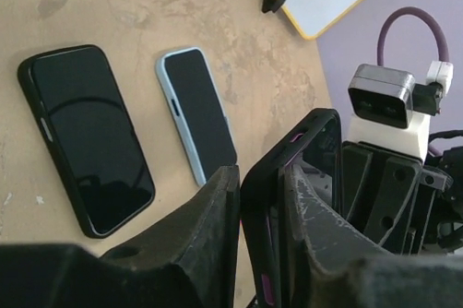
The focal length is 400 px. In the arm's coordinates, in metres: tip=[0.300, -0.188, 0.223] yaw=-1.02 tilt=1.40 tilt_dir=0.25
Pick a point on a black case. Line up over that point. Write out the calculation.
Black case: pixel (25, 67)
Going straight down, the gripper lands at: (260, 173)
Offset right in the image ~ 0.002 m
Offset up in the image ~ 0.099 m
Image right, in the arm's axes = (cos(yaw), sin(yaw)) = (cos(-1.02), sin(-1.02)) = (0.523, -0.852)
Image up, in the arm's axes = (-sin(yaw), cos(yaw)) = (0.852, 0.523)
Move = offset right * image right + offset up * image up = 0.002 * (0.523, -0.852) + 0.099 * (0.852, 0.523) = (0.085, 0.050) m
New position = tip + move = (0.300, -0.188) + (0.085, 0.050) = (0.385, -0.138) m
Distance to move = sqrt(0.085**2 + 0.050**2) = 0.099 m
Lined up before the move (within 0.02 m)? 0.099 >= 0.02, so no
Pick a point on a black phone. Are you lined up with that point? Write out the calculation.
Black phone: pixel (65, 75)
Going straight down, the gripper lands at: (260, 173)
Offset right in the image ~ 0.031 m (measured parallel to the ground, though from here the point appears left of the landing spot)
Offset up in the image ~ 0.106 m
Image right, in the arm's axes = (cos(yaw), sin(yaw)) = (cos(-1.02), sin(-1.02)) = (0.523, -0.852)
Image up, in the arm's axes = (-sin(yaw), cos(yaw)) = (0.852, 0.523)
Move = offset right * image right + offset up * image up = 0.031 * (0.523, -0.852) + 0.106 * (0.852, 0.523) = (0.107, 0.029) m
New position = tip + move = (0.300, -0.188) + (0.107, 0.029) = (0.407, -0.159) m
Distance to move = sqrt(0.107**2 + 0.029**2) = 0.111 m
Lined up (within 0.02 m)? 0.111 >= 0.02, so no
